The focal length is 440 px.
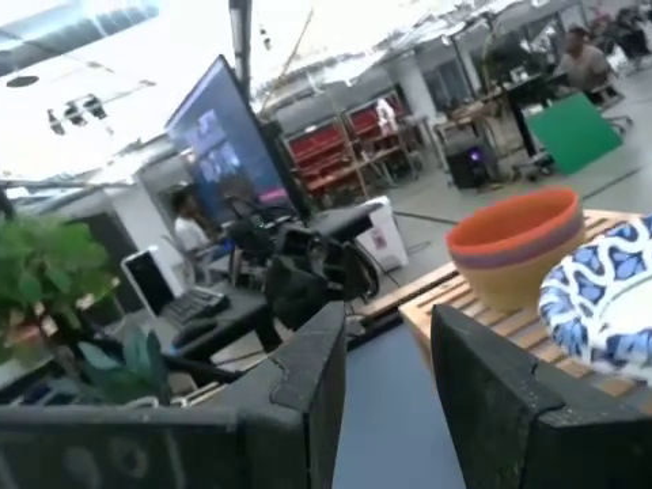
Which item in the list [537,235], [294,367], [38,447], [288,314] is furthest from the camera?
[288,314]

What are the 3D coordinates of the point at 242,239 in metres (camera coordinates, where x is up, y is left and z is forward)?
(0.008, 0.132, 0.706)

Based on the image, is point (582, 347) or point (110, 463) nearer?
point (110, 463)

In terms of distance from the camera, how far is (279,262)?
640 mm

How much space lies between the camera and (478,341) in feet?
0.270

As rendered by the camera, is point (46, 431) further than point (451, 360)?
No

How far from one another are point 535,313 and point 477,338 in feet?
1.052

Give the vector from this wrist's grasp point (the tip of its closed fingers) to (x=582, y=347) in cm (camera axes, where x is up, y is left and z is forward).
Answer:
(-3.7, -12.4, 12.3)

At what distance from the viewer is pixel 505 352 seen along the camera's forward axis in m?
0.075

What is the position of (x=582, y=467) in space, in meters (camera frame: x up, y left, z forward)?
(-0.027, -0.031, 0.052)

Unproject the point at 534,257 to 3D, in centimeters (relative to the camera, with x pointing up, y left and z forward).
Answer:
(-1.1, -17.8, 36.6)

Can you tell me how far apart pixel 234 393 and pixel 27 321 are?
683mm

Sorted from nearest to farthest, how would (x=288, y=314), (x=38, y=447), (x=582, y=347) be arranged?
(x=38, y=447), (x=582, y=347), (x=288, y=314)

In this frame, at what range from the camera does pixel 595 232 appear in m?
0.415

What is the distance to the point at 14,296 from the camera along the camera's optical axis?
0.581 metres

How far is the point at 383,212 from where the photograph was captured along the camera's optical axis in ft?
9.486

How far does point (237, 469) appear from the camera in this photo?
0.044m

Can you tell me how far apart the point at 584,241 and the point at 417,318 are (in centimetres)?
17.3

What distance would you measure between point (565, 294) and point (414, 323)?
0.182 metres

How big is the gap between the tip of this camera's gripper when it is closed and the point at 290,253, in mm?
585

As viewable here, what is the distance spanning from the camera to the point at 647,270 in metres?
0.296

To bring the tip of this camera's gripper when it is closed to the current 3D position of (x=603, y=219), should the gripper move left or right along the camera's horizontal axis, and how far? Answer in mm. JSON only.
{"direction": "right", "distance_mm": 269}

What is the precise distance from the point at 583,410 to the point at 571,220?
0.358 meters

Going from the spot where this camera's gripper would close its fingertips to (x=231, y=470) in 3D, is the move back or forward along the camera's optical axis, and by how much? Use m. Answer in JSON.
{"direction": "back", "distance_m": 0.066}

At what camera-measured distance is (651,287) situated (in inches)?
11.17
